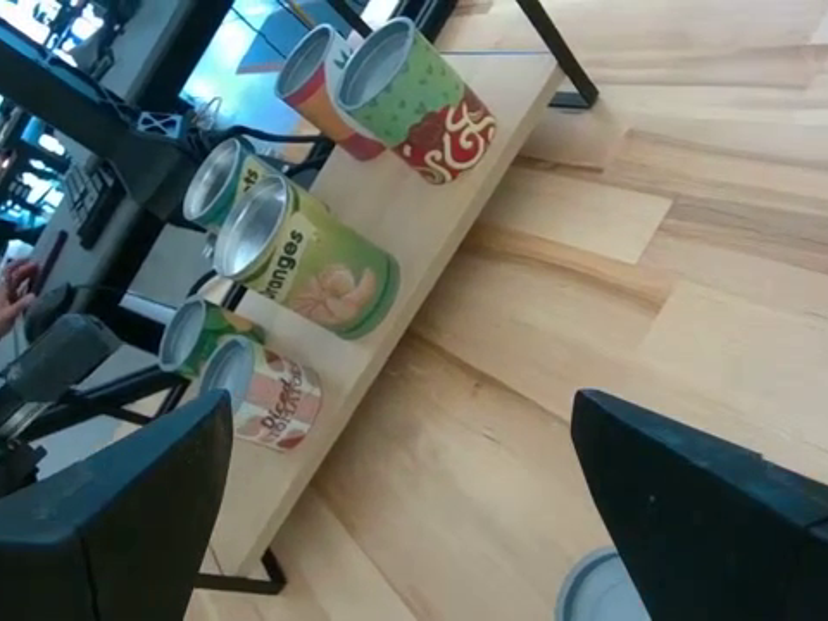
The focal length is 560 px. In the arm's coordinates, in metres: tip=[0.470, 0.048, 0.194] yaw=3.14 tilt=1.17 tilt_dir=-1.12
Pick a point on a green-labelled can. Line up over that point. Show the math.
Green-labelled can: pixel (233, 169)
Going straight down, the gripper lands at: (736, 561)
Offset right in the picture ≈ -0.180 m
Offset up in the picture ≈ 0.258 m
Picture right, in the arm's axes = (cos(yaw), sin(yaw)) = (cos(3.14), sin(3.14)) = (-1.000, 0.002)
Picture up, in the arm's axes = (-sin(yaw), cos(yaw)) = (-0.002, -1.000)
Move = offset right * picture right + offset up * picture up = -0.180 * (-1.000, 0.002) + 0.258 * (-0.002, -1.000) = (0.179, -0.258) m
Target = tip + move = (0.470, 0.048) + (0.179, -0.258) = (0.649, -0.210) m
Length of the move = sqrt(0.179^2 + (-0.258)^2) = 0.314 m
Lined up before moving (within 0.02 m)? 0.314 >= 0.02, so no
